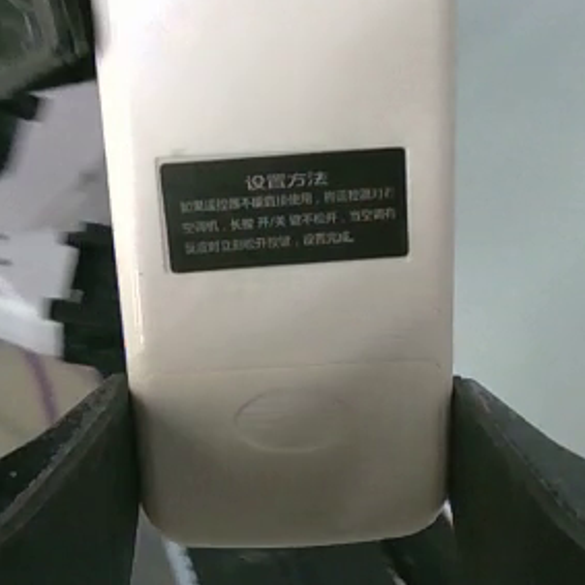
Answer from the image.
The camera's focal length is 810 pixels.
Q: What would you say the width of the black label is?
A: Approximately 0.6 inches
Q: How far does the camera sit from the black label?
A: Approximately 4.9 inches
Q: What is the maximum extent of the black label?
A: Approximately 1.5 inches
